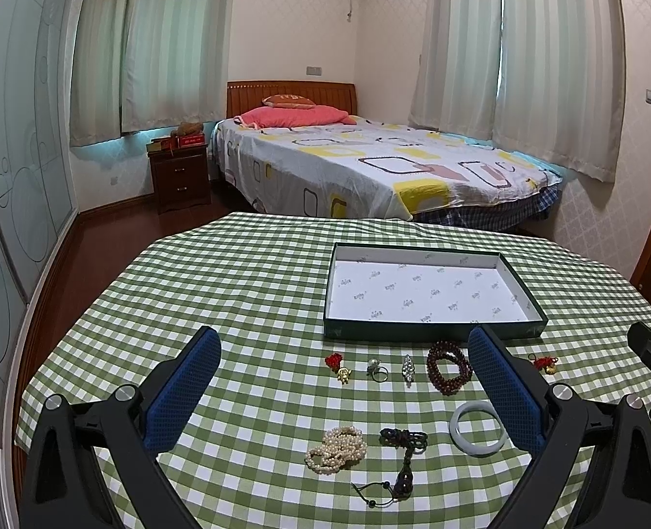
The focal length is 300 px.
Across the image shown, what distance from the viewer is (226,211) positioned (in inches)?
82.03

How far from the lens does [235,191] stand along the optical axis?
2414mm

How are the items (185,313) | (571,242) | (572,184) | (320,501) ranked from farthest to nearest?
(571,242) → (572,184) → (185,313) → (320,501)

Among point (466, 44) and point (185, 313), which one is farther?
point (466, 44)

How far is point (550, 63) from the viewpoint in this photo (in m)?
1.08

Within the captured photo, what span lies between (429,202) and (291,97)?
6.164ft

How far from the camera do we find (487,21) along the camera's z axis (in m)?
1.29

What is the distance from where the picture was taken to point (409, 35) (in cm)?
197.6

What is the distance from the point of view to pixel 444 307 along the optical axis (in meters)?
0.44

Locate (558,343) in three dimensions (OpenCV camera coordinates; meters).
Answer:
(0.355, 0.130, 0.347)

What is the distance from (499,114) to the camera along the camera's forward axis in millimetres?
1575

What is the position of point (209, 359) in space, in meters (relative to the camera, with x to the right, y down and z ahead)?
(-0.045, 0.037, 0.105)

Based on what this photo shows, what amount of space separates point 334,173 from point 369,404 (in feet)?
2.56

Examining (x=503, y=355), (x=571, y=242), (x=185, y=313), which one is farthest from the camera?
(x=571, y=242)

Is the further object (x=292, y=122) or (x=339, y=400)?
(x=292, y=122)

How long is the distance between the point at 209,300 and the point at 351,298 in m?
0.22

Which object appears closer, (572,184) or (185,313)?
(185,313)

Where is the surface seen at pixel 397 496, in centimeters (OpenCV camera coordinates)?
(5.8, 20.7, 20.0)

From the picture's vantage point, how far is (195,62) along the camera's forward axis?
1.82m

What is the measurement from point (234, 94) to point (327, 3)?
138.7 centimetres

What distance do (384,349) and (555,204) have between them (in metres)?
1.82

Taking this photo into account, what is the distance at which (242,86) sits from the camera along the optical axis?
217.4 centimetres

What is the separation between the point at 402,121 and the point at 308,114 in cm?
86.5
